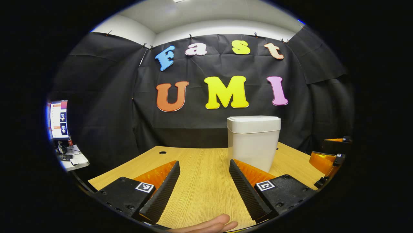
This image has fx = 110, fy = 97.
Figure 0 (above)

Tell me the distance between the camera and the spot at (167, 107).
30.5 in from the camera.

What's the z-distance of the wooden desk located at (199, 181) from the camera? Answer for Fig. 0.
It's 13.2 in away.

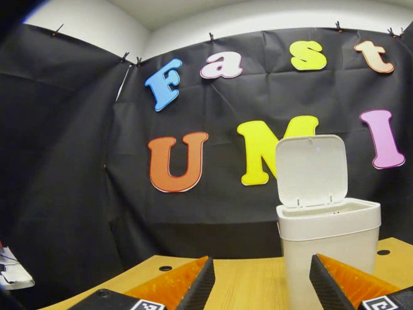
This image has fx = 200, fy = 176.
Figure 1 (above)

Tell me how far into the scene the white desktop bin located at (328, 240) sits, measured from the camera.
Depth: 9.2 in.

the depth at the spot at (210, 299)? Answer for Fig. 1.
Roughly 15.2 in.

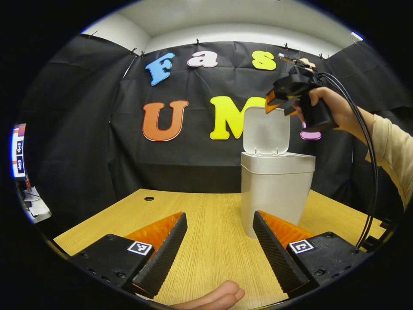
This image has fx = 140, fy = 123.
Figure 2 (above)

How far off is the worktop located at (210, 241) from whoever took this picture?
12.2 in, roughly.

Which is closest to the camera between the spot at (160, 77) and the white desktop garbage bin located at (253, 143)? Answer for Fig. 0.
The white desktop garbage bin located at (253, 143) sits closer.

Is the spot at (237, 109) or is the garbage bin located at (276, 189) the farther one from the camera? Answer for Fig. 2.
The spot at (237, 109) is further.

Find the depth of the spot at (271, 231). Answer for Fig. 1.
Roughly 26.0 in.

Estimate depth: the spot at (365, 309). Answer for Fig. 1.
Approximately 1.5 in.

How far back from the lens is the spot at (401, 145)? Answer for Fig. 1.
Depth: 21.3 in.

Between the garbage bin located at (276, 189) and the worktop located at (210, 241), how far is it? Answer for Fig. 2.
Around 9.5 in, point to point.

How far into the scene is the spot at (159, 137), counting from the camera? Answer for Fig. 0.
It's about 30.5 in away.

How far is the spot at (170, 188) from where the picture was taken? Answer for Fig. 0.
It's about 3.4 in away.

